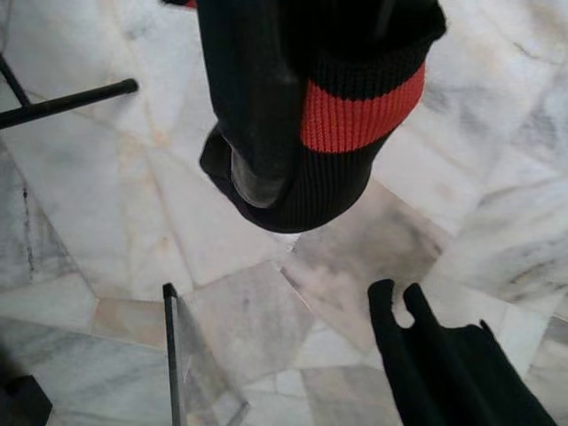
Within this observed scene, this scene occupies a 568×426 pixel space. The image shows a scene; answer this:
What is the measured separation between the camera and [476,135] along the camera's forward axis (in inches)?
26.98

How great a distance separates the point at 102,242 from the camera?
77.0 cm

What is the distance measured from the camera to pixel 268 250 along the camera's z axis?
0.779 metres

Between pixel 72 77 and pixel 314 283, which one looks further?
pixel 314 283

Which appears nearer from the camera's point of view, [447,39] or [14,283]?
[447,39]

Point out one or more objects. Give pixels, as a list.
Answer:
- black garment (337, 115)

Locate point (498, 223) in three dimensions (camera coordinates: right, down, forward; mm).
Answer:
(465, 9, 760)

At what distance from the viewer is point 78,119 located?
66.3cm

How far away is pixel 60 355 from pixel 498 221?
42.89 inches

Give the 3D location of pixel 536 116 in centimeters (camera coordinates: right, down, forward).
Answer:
(48.5, -19.6, 67.2)

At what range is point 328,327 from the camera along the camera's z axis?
0.864 metres

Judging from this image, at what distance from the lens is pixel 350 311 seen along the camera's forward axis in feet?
2.783

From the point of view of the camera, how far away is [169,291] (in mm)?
794

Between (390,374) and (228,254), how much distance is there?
1.378 ft

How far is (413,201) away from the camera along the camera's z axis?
73.7 centimetres

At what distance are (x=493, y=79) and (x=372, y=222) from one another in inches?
13.65

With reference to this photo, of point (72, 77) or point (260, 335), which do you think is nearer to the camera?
point (72, 77)

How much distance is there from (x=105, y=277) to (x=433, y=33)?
869 millimetres
